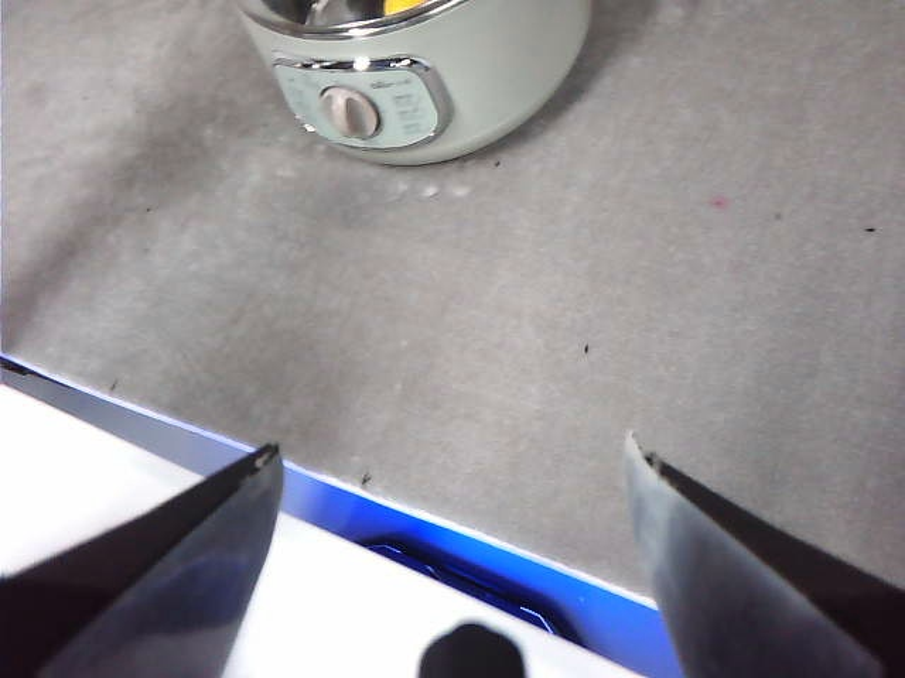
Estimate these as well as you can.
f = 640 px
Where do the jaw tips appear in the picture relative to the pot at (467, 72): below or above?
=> below
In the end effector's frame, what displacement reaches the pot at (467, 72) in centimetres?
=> right 0.3, up 8.2, forward 31.8
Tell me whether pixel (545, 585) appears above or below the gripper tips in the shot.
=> below
